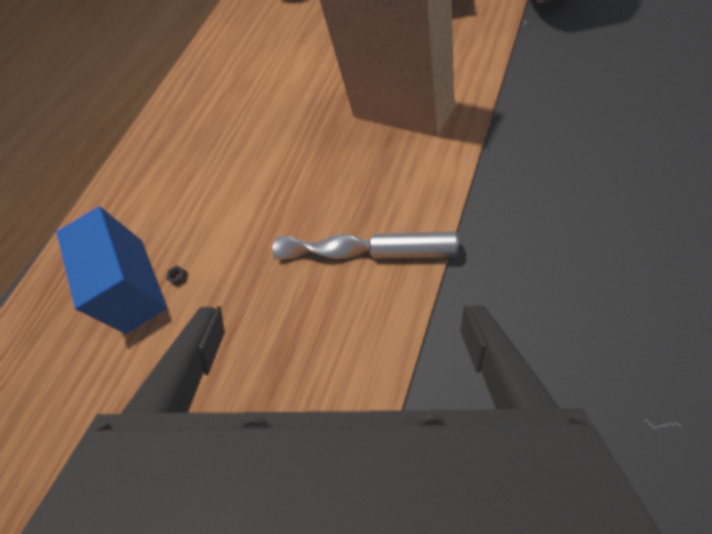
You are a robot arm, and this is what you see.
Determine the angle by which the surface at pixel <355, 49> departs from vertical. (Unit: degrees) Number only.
0
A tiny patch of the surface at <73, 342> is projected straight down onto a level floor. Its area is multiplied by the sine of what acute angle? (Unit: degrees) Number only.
90
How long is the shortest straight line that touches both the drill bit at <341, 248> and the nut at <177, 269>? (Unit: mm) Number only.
53
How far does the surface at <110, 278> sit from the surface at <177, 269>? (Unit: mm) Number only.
39
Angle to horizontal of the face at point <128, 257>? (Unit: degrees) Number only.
90
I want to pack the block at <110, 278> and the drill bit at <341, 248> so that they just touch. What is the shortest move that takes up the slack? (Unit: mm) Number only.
64
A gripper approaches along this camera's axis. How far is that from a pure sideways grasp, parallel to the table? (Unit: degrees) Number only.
60
